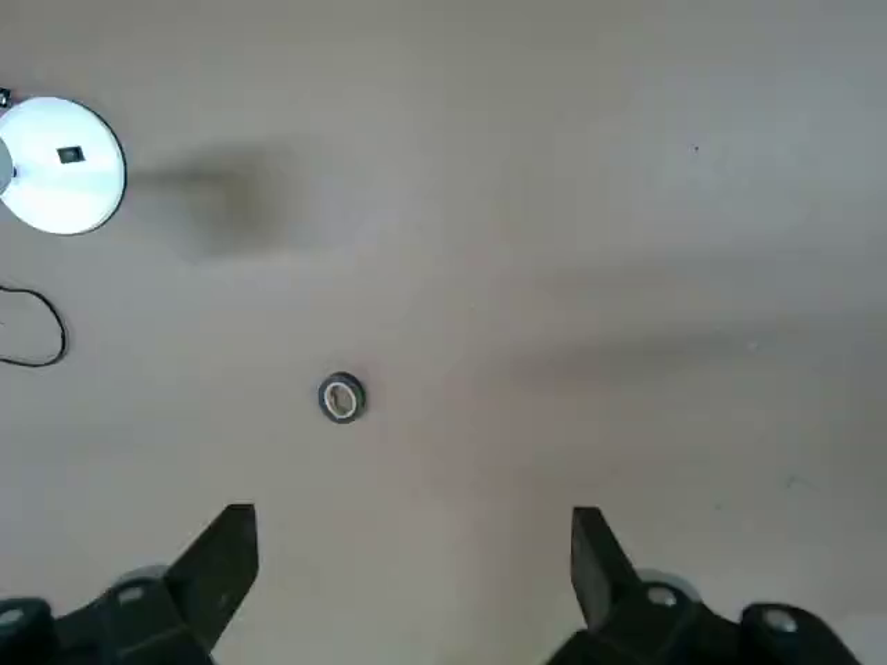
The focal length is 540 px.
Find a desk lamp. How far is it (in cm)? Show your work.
Pixel: (60, 182)
Edges: (64, 99), (64, 234)
Size in pixels = 234 - 99 = 135 px
Actual size ~ 13.9 cm
Depth = focal length * actual size / size in pixels = 540 * 13.9 / 135 = 55.6 cm
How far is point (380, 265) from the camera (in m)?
0.583
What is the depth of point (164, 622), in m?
0.089
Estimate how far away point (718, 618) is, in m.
0.097
